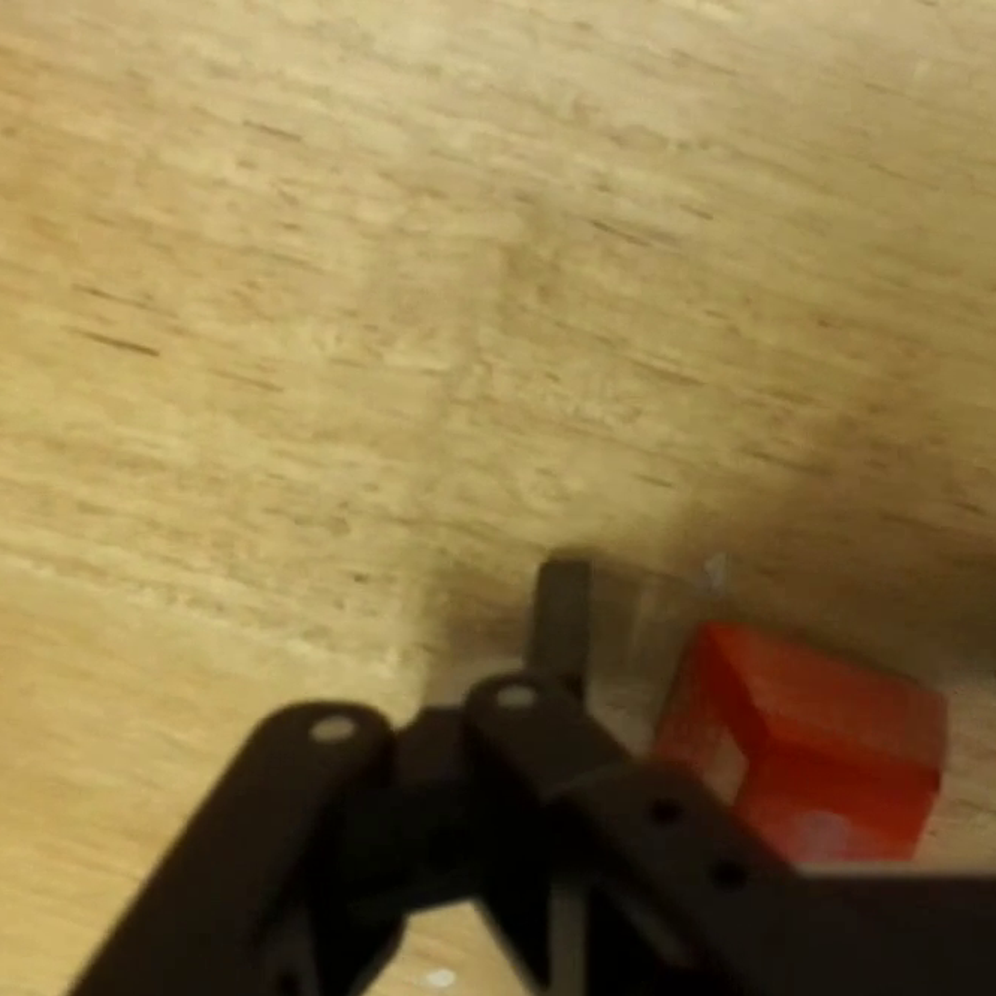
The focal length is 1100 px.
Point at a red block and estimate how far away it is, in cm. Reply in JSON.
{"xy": [806, 735], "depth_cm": 14.1}
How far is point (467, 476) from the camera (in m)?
0.16
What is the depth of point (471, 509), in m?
0.16
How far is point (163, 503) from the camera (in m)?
0.17
